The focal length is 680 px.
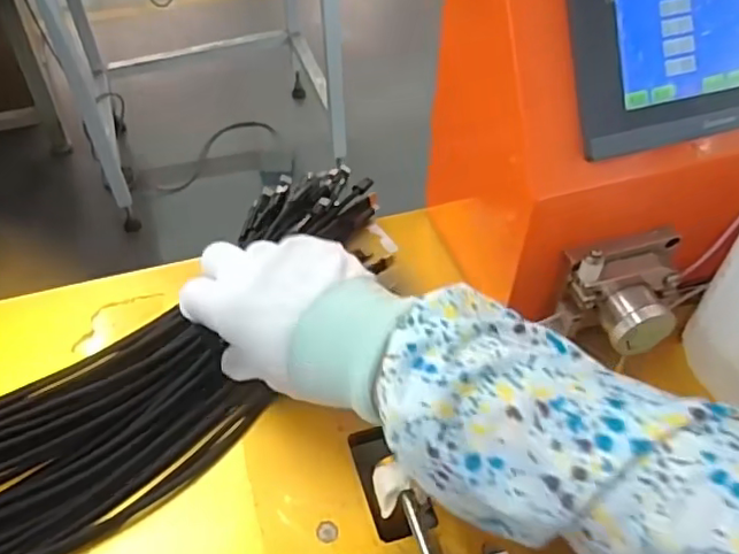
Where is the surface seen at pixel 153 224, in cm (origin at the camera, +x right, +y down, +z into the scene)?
(-49.4, -11.9, 153.0)

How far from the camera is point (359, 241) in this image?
1.487 ft

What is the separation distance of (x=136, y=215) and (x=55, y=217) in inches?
6.69

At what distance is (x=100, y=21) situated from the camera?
2140 millimetres

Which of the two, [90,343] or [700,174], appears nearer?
[700,174]

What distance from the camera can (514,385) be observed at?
259 mm

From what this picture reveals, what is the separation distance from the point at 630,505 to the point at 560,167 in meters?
0.16

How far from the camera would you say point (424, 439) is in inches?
10.36

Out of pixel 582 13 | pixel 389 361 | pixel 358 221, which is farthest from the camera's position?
pixel 358 221

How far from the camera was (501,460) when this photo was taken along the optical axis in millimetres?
256

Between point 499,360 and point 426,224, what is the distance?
8.16 inches

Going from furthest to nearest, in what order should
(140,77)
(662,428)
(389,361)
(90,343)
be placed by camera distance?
(140,77) → (90,343) → (389,361) → (662,428)

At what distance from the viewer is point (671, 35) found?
1.057ft

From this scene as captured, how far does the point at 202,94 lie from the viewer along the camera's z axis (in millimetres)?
1841

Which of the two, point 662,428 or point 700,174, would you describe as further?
point 700,174

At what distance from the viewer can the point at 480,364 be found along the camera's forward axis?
266 mm

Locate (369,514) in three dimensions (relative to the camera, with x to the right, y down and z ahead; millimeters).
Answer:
(0, 116, 334)

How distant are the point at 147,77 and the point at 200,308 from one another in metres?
1.60

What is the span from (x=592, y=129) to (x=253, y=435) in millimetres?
227

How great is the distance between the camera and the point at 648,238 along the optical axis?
0.37 meters

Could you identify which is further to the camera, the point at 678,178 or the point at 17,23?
the point at 17,23

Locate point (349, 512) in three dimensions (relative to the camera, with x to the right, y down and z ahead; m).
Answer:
(-0.010, 0.116, 0.334)

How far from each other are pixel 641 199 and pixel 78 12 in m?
1.46
